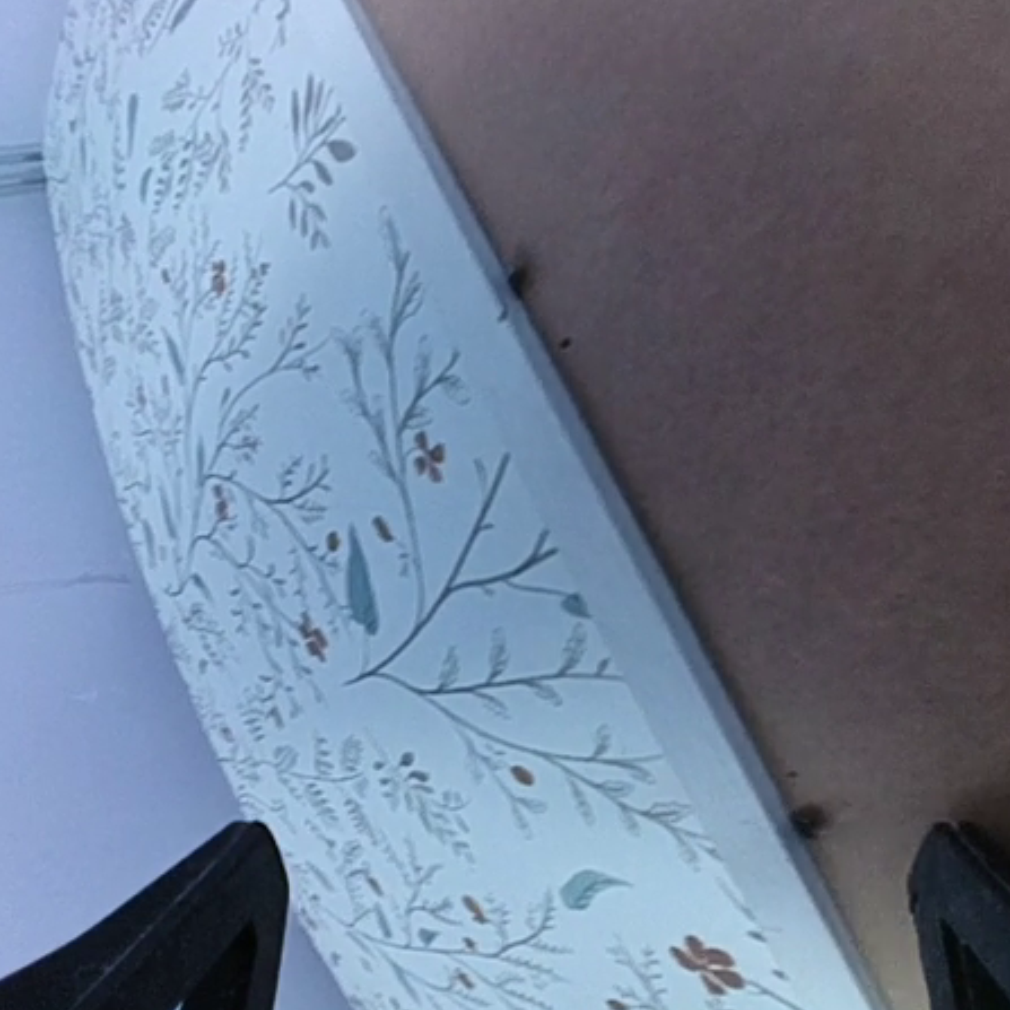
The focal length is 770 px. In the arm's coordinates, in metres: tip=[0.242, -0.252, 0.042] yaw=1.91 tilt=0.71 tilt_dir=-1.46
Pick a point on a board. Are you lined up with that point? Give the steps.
Board: at (448, 566)
Spot straight below the gripper: (723, 769)
Error right in the image ≈ -0.084 m
Error up in the image ≈ 0.007 m
Image right, in the arm's axes = (cos(yaw), sin(yaw)) = (cos(1.91), sin(1.91)) = (-0.333, 0.943)
Image up, in the arm's axes = (-sin(yaw), cos(yaw)) = (-0.943, -0.333)
Move = error right × image right + error up × image up = -0.084 × (-0.333, 0.943) + 0.007 × (-0.943, -0.333) = (0.021, -0.082) m
New position = tip + move = (0.242, -0.252) + (0.021, -0.082) = (0.263, -0.334) m
Distance to move = √(0.021² + (-0.082)²) = 0.085 m
Lined up (within 0.02 m)? 0.085 ≥ 0.02, so no
